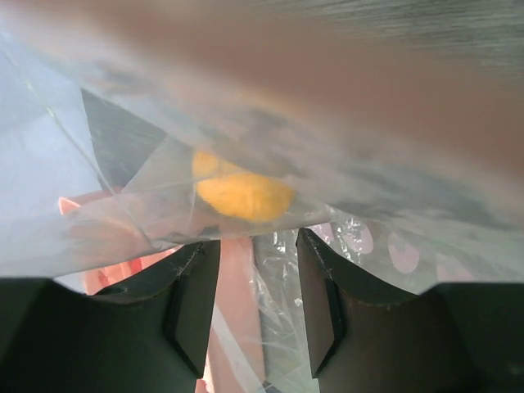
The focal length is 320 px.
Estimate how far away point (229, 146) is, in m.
0.28
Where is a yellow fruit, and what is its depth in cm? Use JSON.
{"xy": [241, 194], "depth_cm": 24.1}
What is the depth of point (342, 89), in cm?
21.5
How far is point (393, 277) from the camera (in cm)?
23.3
